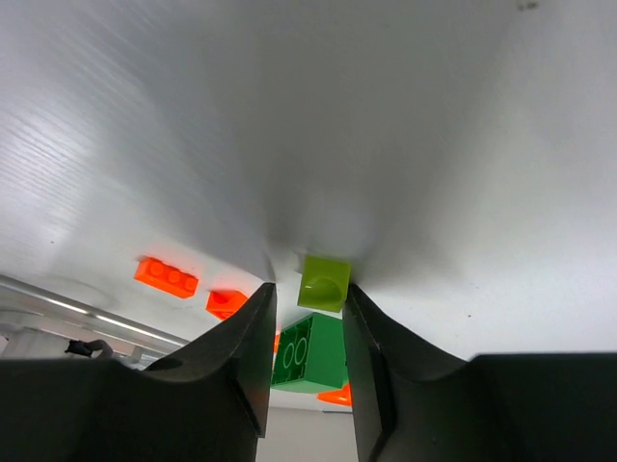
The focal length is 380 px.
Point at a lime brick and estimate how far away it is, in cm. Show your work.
Position in the image: (324, 282)
Edge pixels: (301, 280), (347, 287)
Apparent span = √((347 − 301)² + (287 − 280)²) = 47 px
Physical span ≈ 1.6 cm
Depth = focal length × physical span ÷ apparent span = 380 × 1.6 ÷ 47 = 12.9 cm
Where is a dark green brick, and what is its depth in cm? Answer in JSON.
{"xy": [308, 364], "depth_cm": 16.8}
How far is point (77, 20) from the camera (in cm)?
6.3
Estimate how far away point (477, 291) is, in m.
0.132
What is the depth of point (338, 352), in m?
0.175
